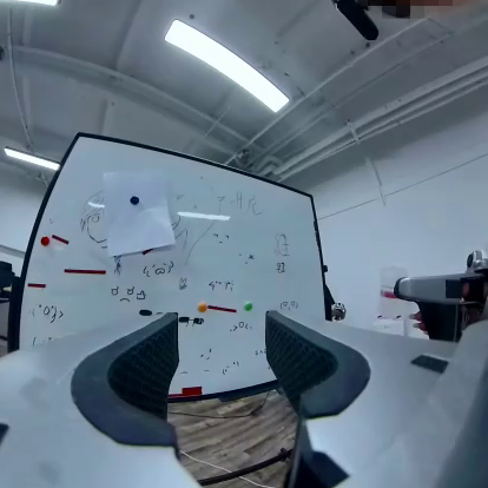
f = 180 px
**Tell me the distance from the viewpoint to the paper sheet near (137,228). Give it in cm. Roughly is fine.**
The paper sheet near (137,228) sits about 55 cm away.

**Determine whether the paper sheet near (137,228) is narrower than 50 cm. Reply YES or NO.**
YES.

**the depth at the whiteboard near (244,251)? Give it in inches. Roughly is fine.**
I'd say 27 in.

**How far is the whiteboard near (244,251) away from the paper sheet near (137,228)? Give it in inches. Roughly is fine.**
~16 in

